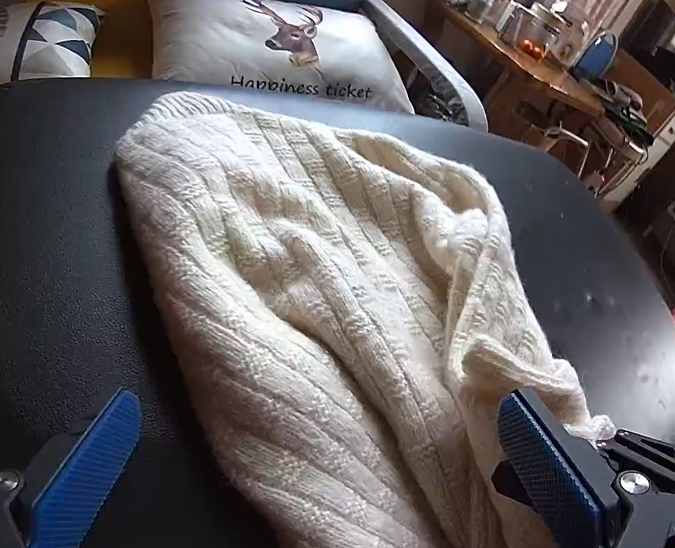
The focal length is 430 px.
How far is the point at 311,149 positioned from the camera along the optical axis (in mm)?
360

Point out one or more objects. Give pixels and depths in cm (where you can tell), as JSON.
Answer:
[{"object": "deer cushion", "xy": [277, 49], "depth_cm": 68.0}, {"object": "cluttered wooden desk", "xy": [536, 63]}]

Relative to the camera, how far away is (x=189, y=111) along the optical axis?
0.34 metres

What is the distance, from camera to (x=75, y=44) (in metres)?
0.53

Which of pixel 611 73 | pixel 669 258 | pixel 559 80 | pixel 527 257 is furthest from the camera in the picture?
pixel 669 258

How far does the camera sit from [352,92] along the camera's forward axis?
76.4 cm

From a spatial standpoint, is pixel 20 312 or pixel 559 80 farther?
pixel 559 80

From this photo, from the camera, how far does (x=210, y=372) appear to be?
197 millimetres

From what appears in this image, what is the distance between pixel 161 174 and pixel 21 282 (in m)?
0.12

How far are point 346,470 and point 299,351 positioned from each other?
65mm

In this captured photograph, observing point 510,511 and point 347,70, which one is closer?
point 510,511

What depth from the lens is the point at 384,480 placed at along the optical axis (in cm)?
19.7

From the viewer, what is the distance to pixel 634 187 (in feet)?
6.23

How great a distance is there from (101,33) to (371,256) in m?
0.78

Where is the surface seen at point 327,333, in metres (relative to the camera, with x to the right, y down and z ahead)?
(-0.005, 0.032, 0.233)

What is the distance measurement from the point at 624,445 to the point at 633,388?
318 mm

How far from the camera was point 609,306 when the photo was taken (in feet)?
1.52

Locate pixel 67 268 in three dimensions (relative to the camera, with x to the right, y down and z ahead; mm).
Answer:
(-169, -2, 233)
